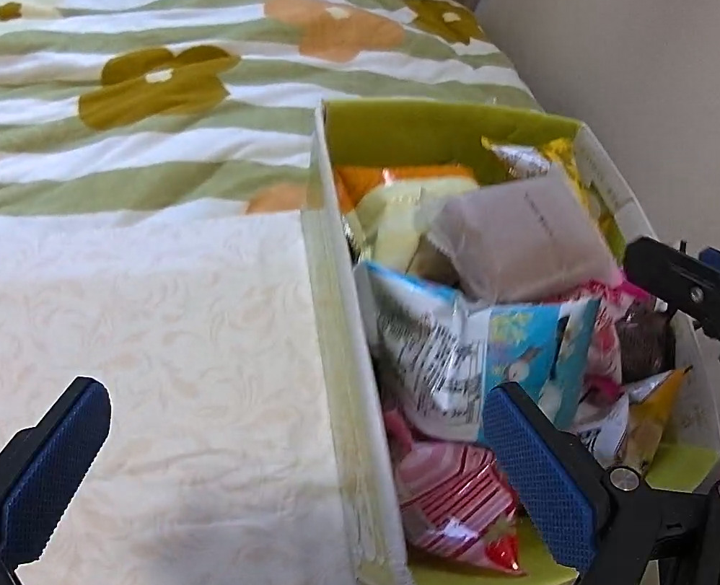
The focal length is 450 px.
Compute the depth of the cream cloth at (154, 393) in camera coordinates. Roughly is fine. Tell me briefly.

307 mm or so.

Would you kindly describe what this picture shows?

An open box with a green interior, filled with assorted wrapped packets, sits beside a cream cloth and a striped floral bedspread, with black and blue gripper jaws in the foreground.

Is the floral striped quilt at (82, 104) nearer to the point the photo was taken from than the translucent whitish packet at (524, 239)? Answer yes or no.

No.

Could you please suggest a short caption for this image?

Box of colourful packets on a bed

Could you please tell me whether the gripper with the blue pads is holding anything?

The gripper's blue-padded jaws are open and do not appear to be holding anything.

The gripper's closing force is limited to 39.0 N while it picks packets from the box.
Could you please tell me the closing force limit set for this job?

39.0 N

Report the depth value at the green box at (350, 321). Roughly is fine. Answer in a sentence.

I'd estimate 236 mm.

